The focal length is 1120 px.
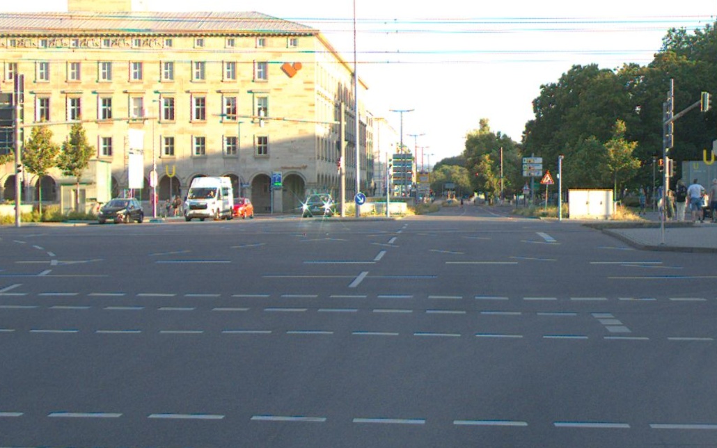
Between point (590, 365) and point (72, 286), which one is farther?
point (72, 286)

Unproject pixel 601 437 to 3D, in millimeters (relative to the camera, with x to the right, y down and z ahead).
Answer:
(1589, 1336, 7277)

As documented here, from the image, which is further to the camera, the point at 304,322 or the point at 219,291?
the point at 219,291

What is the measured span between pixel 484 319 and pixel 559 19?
23.5 meters

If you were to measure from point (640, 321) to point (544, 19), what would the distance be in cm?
2357

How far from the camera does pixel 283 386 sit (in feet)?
29.8

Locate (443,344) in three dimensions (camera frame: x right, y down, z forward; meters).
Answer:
(0.88, 1.19, 11.61)

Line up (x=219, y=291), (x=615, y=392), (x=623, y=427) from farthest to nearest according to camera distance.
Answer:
(x=219, y=291) → (x=615, y=392) → (x=623, y=427)

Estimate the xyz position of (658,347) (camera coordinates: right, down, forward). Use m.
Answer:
(3.06, 1.21, 11.28)

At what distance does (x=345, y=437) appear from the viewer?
742 cm

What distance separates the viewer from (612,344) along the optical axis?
1160cm

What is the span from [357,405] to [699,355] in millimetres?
4086

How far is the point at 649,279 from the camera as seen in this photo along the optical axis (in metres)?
18.6

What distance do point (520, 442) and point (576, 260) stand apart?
53.0 ft

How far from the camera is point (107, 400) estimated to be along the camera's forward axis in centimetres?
851

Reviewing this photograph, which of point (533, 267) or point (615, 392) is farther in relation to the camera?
point (533, 267)

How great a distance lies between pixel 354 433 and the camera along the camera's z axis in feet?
24.3

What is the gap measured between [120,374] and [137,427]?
2.26m

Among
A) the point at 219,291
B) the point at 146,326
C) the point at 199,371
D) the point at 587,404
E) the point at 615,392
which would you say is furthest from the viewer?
the point at 219,291

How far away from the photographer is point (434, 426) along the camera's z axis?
7.68 m

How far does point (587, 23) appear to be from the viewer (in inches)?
1409

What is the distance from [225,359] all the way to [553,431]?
4.09 metres

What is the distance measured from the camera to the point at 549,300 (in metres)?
15.9
